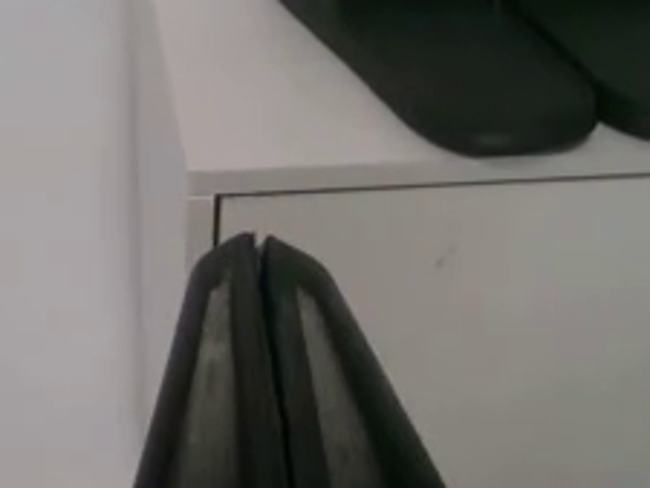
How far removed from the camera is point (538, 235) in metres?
0.329

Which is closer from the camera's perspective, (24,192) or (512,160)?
(512,160)

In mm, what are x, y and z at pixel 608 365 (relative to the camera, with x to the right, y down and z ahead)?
(110, 49, 388)

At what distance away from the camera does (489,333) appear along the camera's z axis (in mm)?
355

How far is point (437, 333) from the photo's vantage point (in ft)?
1.139

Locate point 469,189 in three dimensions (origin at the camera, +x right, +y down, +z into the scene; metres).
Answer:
(0.044, -0.017, 0.308)

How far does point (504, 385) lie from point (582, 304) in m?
0.045

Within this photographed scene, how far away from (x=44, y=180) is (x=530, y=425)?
339 millimetres

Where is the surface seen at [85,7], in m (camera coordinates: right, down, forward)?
(-0.136, -0.134, 0.523)

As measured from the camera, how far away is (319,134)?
30.0 centimetres

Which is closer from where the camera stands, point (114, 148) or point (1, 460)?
point (114, 148)

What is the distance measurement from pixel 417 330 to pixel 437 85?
87 millimetres

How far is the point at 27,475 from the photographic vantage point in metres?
0.738

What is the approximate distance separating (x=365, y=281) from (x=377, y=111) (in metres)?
0.056

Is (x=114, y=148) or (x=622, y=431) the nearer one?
(x=622, y=431)

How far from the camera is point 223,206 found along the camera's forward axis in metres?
0.284

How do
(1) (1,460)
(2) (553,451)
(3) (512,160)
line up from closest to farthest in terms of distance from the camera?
(3) (512,160), (2) (553,451), (1) (1,460)

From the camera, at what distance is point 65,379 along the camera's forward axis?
2.238ft

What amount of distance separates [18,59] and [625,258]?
0.354 m

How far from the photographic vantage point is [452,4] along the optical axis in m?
0.361

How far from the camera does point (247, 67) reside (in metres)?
0.332

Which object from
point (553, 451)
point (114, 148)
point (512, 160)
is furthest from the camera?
point (114, 148)

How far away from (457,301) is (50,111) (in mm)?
317
